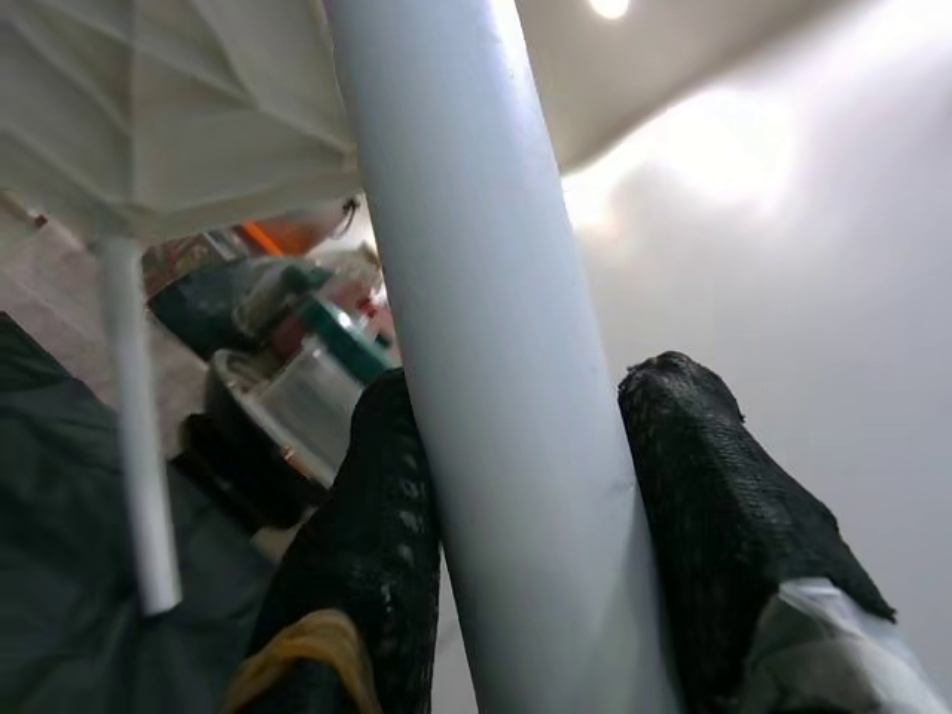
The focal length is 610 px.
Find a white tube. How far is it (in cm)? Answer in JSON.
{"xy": [500, 342], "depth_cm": 7.4}
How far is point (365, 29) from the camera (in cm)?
7.9
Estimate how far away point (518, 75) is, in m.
0.081
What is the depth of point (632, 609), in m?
0.067
